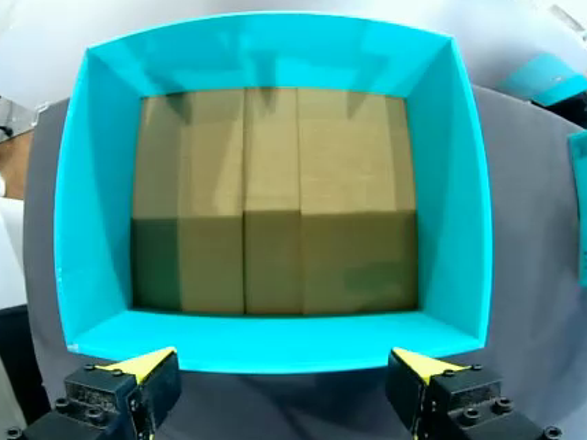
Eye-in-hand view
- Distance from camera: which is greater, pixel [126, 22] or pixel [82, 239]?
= pixel [126, 22]
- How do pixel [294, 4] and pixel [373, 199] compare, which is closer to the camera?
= pixel [373, 199]
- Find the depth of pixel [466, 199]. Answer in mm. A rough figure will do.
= 232
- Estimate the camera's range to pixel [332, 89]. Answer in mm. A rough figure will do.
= 344
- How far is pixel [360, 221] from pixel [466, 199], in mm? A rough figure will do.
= 132
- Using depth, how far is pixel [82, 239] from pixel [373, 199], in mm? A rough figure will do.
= 319
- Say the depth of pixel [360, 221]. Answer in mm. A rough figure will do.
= 334
